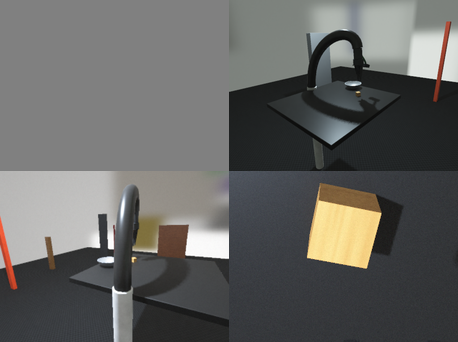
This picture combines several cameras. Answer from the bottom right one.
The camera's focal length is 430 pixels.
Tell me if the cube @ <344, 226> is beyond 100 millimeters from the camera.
Yes.
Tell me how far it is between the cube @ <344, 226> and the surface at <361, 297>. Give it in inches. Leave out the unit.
3
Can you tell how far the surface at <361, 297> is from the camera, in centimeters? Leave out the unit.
26
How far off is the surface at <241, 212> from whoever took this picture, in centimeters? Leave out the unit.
23
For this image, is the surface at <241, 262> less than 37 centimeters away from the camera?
Yes.
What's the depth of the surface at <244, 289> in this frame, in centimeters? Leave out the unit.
25
